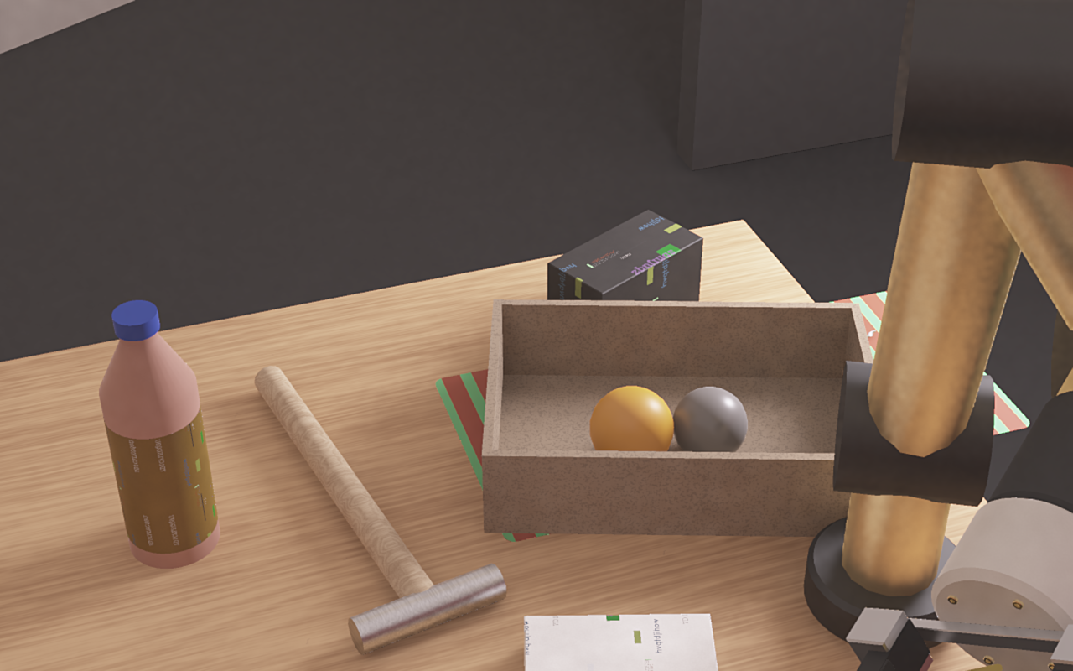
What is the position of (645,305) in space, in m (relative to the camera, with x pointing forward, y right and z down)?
(1.317, 0.090, -0.024)

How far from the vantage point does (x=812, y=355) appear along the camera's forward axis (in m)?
1.342

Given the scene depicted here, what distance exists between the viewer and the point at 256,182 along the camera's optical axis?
3.293m

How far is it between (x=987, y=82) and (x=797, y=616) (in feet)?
1.652

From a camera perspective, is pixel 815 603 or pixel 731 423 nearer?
pixel 815 603

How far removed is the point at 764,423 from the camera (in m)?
1.306

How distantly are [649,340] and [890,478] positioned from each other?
1.128 ft

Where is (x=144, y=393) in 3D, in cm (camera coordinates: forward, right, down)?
(109.1, -26.6, 4.0)

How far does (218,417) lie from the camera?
132.0cm

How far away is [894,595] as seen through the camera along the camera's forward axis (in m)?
1.102

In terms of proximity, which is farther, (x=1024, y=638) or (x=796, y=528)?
(x=796, y=528)

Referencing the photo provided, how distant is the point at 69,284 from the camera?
2988mm

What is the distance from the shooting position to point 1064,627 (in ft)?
2.310

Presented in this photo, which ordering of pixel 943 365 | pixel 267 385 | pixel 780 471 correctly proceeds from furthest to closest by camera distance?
pixel 267 385, pixel 780 471, pixel 943 365

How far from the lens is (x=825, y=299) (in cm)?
294.5

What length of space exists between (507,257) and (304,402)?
5.712 feet

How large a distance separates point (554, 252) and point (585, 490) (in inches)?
75.45
